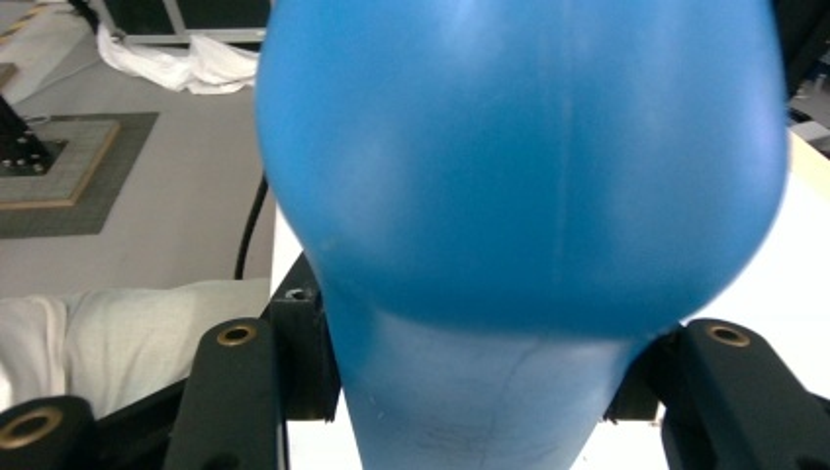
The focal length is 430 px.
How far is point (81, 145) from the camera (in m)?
1.42
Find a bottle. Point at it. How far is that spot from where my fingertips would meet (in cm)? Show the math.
Where the fingertips would meet: pixel (448, 259), depth ≈ 11.2 cm
Bottle: pixel (519, 196), depth ≈ 4.1 cm
Forward = object depth − fingertip depth = 4.1 − 11.2 = -7.1 cm
Right of the fingertips ≈ 0.1 cm
Down from the fingertips ≈ -1.0 cm
Straight-line distance = √(forward² + right² + down²) = √((-7.1)² + 0.1² + (-1.0)²) = 7.2 cm
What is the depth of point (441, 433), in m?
0.07
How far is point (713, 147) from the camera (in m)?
0.04
